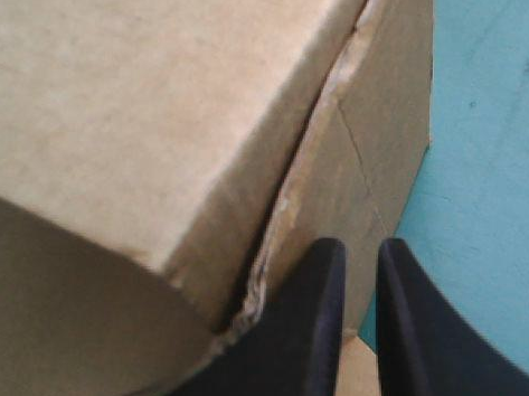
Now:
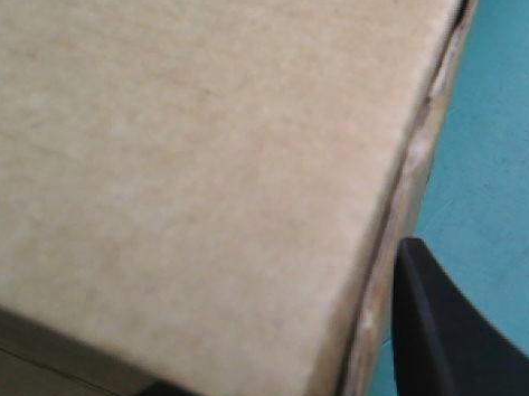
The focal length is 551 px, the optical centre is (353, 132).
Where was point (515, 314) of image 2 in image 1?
[489, 79]
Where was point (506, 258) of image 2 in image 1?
[472, 40]
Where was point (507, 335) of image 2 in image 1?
[486, 95]
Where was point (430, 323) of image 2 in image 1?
on the gripper
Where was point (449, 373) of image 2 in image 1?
on the gripper
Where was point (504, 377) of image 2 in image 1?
on the gripper
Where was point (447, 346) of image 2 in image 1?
on the gripper
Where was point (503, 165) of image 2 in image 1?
out of view
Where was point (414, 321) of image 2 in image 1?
on the gripper
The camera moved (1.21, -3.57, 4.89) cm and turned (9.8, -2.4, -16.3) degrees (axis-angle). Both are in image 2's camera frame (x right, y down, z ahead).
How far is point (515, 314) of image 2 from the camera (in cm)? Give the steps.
In image 1: (489, 79)
Lens distortion: small
Corrected for the turn = (489, 79) rotated by (-9.8, 2.4, 16.3) degrees = (510, 216)
Disparity in y = 216 − 314 = -98 px
Pixels from centre = 216 − 132 = 84 px
Depth = (focal length × move down − pixels from centre × move ahead) / disparity = (551 × (-3.57) − 84 × 4.89) / (-98) = (-1967.07 − 410.76) / (-98) = -2377.83 / (-98) = 24.3 cm
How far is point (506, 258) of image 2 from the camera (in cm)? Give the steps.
In image 1: (472, 40)
Lens distortion: small
Corrected for the turn = (472, 40) rotated by (-9.8, 2.4, 16.3) degrees = (503, 174)
Disparity in y = 174 − 258 = -84 px
Pixels from centre = 174 − 132 = 42 px
Depth = (focal length × move down − pixels from centre × move ahead) / disparity = (551 × (-3.57) − 42 × 4.89) / (-84) = (-1967.07 − 205.38) / (-84) = -2172.45 / (-84) = 25.9 cm
